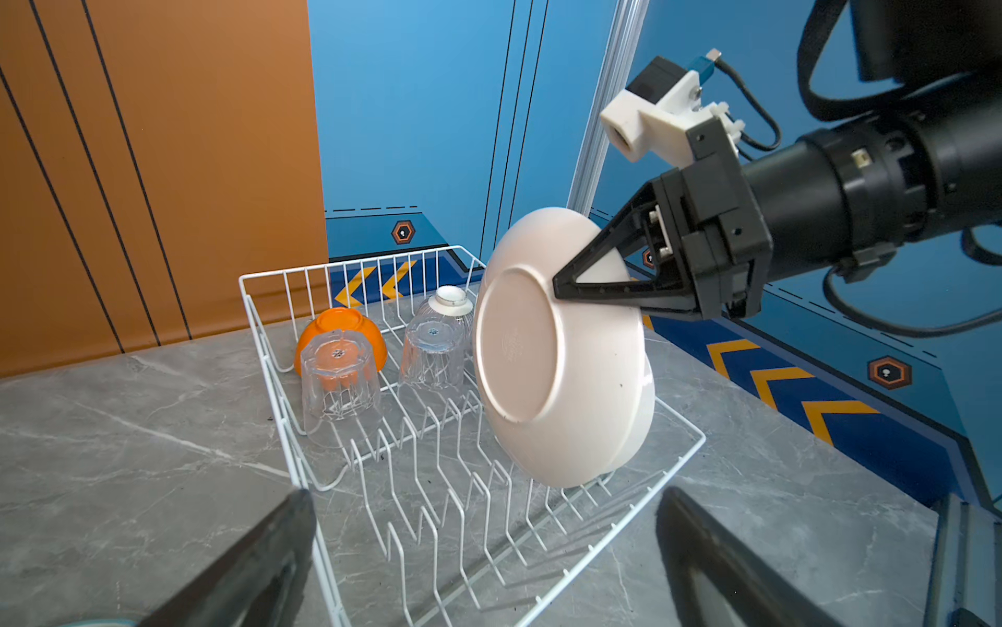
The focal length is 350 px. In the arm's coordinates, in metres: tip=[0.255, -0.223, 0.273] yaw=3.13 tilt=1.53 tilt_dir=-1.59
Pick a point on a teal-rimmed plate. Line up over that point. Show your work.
Teal-rimmed plate: at (563, 347)
Going straight down, the gripper lands: below the image
Error right in the image ≈ 0.058 m
Error up in the image ≈ 0.129 m
Image right, in the arm's axes = (cos(yaw), sin(yaw)) = (cos(3.13), sin(3.13)) = (-1.000, 0.012)
Image up, in the arm's axes = (-sin(yaw), cos(yaw)) = (-0.012, -1.000)
Move = error right · image right + error up · image up = 0.058 · (-1.000, 0.012) + 0.129 · (-0.012, -1.000) = (-0.060, -0.128) m
Target = tip + move = (0.255, -0.223) + (-0.060, -0.128) = (0.195, -0.351) m
Length of the move = √((-0.060)² + (-0.128)²) = 0.141 m
Lined up already (within 0.02 m)? 0.141 ≥ 0.02, so no
